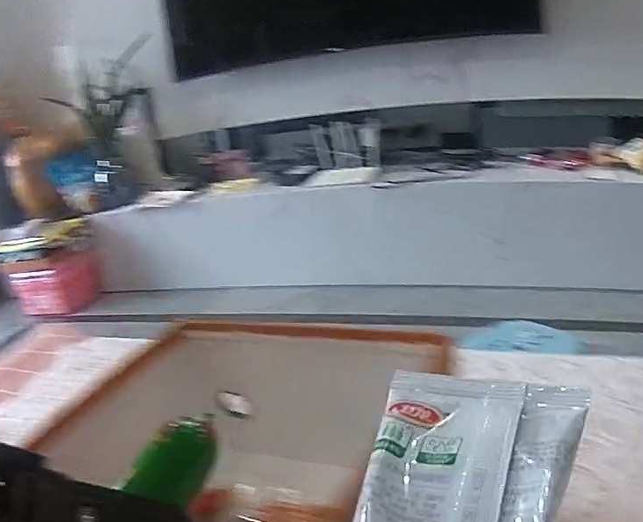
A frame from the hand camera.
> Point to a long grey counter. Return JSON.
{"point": [501, 226]}
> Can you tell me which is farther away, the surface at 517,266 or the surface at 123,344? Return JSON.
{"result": "surface at 517,266"}
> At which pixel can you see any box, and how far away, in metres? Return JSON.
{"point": [315, 343], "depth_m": 0.4}
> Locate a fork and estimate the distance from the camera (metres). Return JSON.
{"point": null, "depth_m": null}
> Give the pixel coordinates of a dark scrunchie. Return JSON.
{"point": null}
